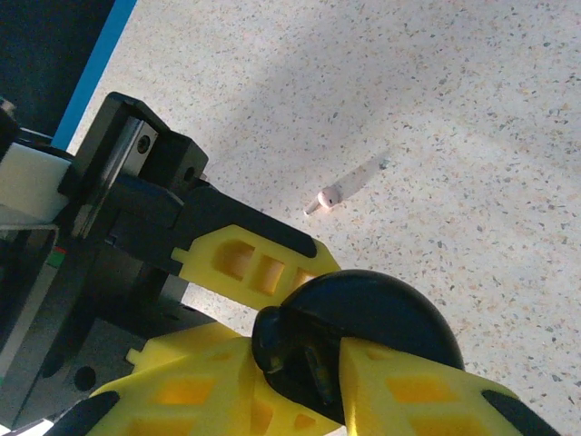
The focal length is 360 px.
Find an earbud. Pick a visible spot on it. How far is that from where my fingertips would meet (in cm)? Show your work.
Where the fingertips would meet: at (297, 353), depth ≈ 9.3 cm
Earbud: at (328, 199), depth ≈ 28.1 cm
Forward = object depth - fingertip depth = 28.1 - 9.3 = 18.8 cm
Right of the fingertips ≈ 2.7 cm
Down from the fingertips ≈ -5.2 cm
Distance = √(forward² + right² + down²) = √(18.8² + 2.7² + (-5.2)²) = 19.7 cm
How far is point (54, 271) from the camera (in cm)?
9.4
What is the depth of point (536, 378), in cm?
20.3
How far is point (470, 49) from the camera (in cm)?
24.9
